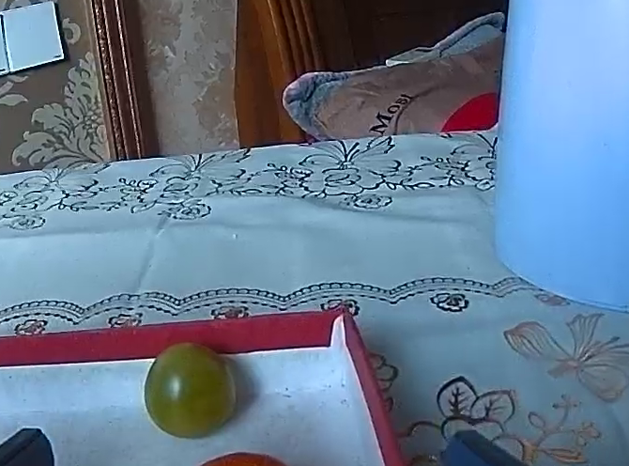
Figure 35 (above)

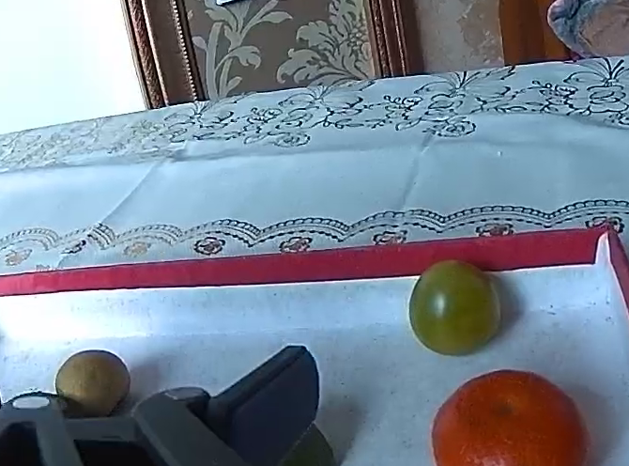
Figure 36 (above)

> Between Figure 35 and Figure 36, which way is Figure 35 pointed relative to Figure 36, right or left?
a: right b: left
a: right
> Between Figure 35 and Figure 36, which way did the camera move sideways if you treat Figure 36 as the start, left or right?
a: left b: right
b: right
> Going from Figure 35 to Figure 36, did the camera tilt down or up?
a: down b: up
a: down
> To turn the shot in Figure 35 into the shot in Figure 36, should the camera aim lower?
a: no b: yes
b: yes
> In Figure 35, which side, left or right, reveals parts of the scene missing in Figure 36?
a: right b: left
a: right
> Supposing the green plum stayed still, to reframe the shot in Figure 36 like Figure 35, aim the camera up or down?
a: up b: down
a: up
